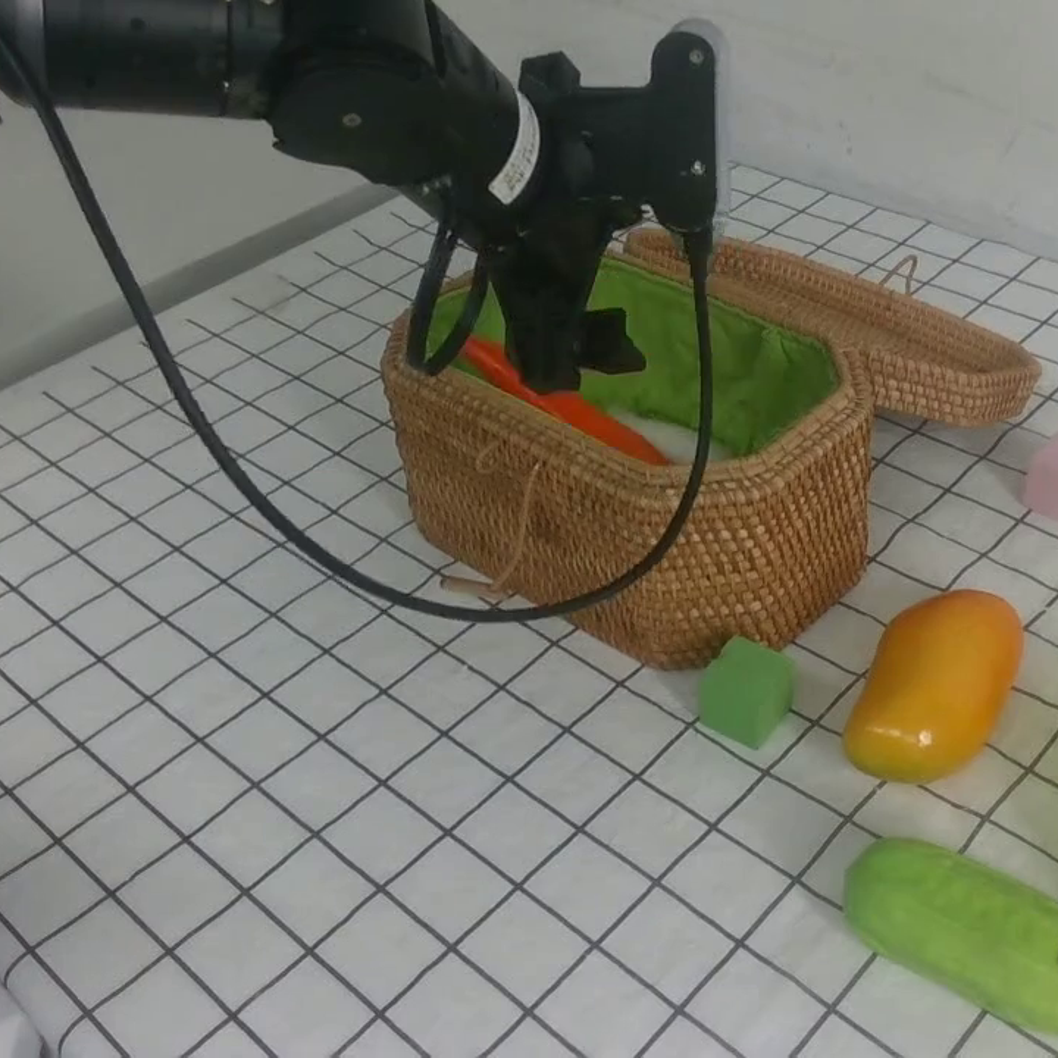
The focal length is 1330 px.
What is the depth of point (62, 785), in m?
0.670
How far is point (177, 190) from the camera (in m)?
1.086
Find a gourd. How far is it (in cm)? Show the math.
Location: (964, 926)
Edge pixels: (943, 984), (1001, 874)
Size in the image = sqrt((1001 - 943)^2 + (984 - 874)^2) = 124 px
True size: about 5.0 cm
Depth = focal length * true size / size in the image = 1330 * 5.0 / 124 = 53.6 cm
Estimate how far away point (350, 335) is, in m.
0.992
